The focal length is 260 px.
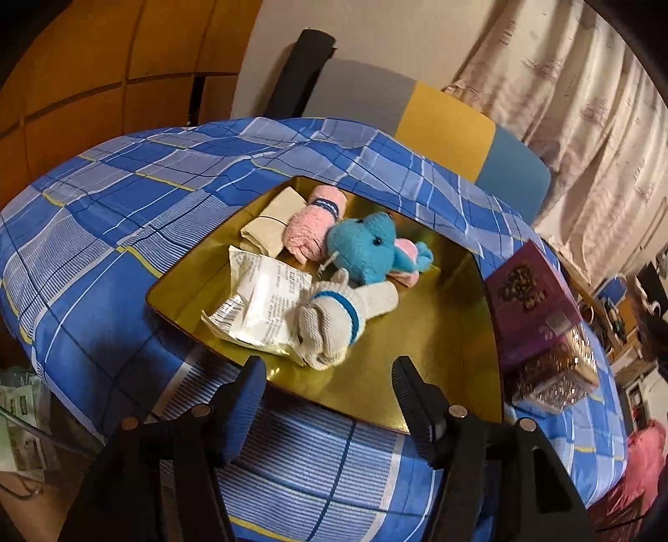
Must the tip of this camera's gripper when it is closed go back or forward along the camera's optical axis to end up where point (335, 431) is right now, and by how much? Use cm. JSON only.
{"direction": "forward", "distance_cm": 3.0}

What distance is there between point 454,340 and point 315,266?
179 millimetres

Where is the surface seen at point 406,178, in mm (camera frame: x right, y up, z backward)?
(207, 296, -604)

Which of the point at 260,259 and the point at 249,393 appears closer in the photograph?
the point at 249,393

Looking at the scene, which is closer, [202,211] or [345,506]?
[345,506]

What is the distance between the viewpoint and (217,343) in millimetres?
186

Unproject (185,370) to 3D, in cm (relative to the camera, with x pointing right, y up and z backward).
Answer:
(-10.7, -6.0, -16.5)

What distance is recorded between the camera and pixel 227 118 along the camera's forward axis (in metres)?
1.12

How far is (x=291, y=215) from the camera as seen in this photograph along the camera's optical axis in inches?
11.10

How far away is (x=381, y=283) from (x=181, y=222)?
24.6cm

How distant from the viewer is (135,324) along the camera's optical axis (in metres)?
0.17

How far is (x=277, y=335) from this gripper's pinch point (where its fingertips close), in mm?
60

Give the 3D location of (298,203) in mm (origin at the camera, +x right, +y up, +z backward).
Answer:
(-36, 106, -297)

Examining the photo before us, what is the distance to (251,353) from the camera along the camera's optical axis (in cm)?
19.0

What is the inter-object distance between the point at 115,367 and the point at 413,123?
109.2 cm

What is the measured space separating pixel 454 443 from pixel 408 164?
72.3cm

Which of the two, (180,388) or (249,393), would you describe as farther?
(180,388)

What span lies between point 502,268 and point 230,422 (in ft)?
1.02

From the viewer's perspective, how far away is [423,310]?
284 millimetres

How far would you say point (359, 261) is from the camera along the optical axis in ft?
0.78

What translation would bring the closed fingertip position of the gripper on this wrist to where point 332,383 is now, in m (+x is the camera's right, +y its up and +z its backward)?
(0.004, -0.039, -0.064)

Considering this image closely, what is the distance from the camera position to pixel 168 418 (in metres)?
0.14

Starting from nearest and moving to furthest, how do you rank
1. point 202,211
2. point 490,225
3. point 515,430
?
point 515,430, point 202,211, point 490,225

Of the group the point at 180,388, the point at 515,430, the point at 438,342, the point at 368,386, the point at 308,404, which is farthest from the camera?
the point at 438,342

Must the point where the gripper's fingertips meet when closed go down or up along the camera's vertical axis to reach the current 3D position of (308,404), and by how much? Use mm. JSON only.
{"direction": "down", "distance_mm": 27}

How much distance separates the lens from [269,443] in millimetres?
148

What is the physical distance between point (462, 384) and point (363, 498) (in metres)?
0.15
